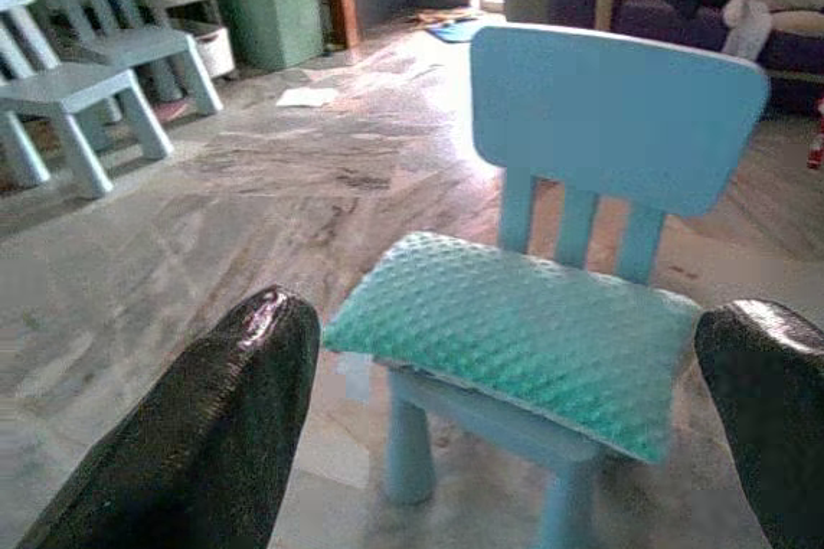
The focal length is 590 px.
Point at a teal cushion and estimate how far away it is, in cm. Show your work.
Location: (581, 347)
Edge pixels: (370, 274), (672, 381)
Span in the image = √((672 − 370)² + (381 − 274)²) = 320 px
Real span ≈ 39.7 cm
Distance from the camera = focal length × real span / span in the image = 590 × 39.7 / 320 = 73.2 cm
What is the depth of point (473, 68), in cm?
77.5
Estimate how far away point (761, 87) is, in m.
0.62
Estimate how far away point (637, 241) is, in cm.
77.5
